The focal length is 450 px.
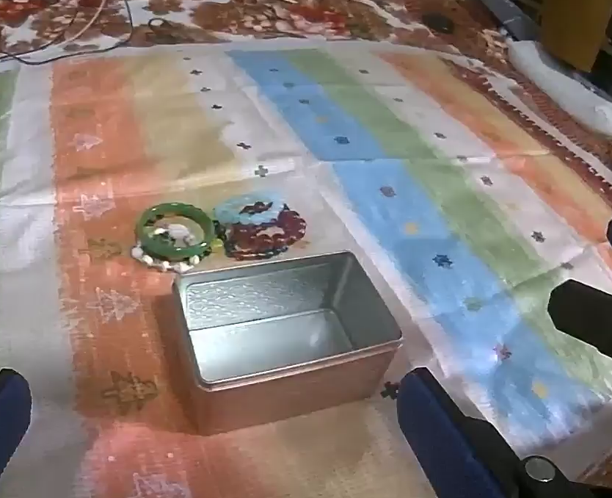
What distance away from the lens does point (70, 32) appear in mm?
729

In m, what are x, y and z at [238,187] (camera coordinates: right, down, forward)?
(-0.073, -0.068, 0.490)

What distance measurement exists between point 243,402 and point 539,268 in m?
0.408

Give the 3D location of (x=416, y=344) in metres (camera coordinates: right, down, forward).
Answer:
(0.096, 0.080, 0.373)

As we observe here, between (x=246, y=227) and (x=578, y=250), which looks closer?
(x=246, y=227)

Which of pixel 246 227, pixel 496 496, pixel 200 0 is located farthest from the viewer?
pixel 200 0

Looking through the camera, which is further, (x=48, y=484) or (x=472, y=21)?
(x=472, y=21)

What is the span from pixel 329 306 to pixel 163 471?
19.2 cm

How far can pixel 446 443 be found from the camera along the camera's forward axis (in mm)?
89

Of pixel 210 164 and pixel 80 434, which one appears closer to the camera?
pixel 80 434

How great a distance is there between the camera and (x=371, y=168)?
1.859ft

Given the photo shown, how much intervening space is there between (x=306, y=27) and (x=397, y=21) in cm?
27.9

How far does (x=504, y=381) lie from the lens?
0.365 meters

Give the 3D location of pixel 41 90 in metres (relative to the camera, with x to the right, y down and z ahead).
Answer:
(-0.390, -0.245, 0.566)

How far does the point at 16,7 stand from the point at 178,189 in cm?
75.4

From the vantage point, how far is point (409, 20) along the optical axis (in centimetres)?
107.7

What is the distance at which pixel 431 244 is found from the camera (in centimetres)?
49.0

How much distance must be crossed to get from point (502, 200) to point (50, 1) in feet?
3.272

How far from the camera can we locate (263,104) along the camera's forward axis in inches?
25.33

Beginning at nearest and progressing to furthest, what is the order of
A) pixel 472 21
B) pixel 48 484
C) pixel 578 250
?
1. pixel 48 484
2. pixel 578 250
3. pixel 472 21

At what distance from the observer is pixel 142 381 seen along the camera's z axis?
300 millimetres

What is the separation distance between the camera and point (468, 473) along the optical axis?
0.079 metres

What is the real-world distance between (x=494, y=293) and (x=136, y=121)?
48.5 centimetres
